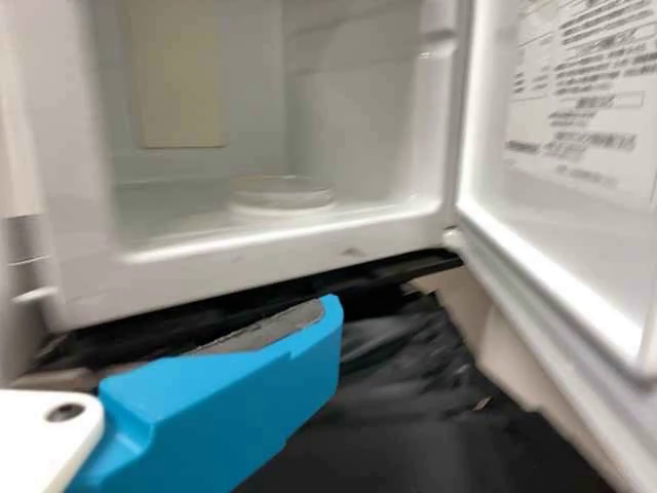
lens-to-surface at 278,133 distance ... 0.478 m
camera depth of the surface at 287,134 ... 0.477 m
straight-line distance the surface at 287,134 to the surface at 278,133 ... 0.010 m
